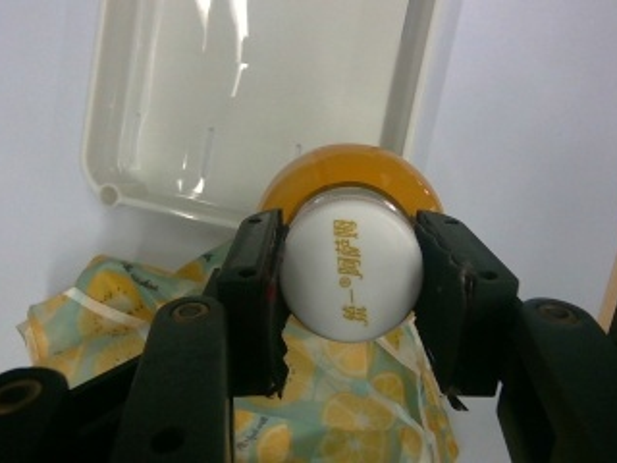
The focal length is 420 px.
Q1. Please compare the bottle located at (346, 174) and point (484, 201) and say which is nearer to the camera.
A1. The bottle located at (346, 174)

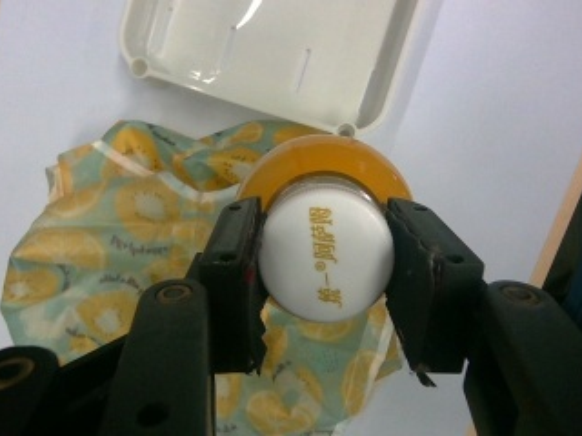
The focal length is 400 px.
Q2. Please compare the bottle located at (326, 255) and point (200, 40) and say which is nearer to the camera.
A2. The bottle located at (326, 255)

